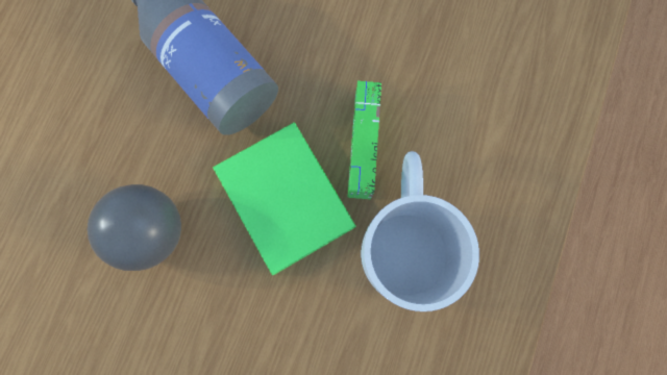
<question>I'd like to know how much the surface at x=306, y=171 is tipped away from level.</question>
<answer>0 deg</answer>
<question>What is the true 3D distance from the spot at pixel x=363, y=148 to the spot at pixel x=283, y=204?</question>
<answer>8.0 cm</answer>
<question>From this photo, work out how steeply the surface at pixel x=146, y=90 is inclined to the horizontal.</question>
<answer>0 deg</answer>
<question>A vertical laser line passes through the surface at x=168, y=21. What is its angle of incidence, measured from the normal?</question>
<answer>10 deg</answer>
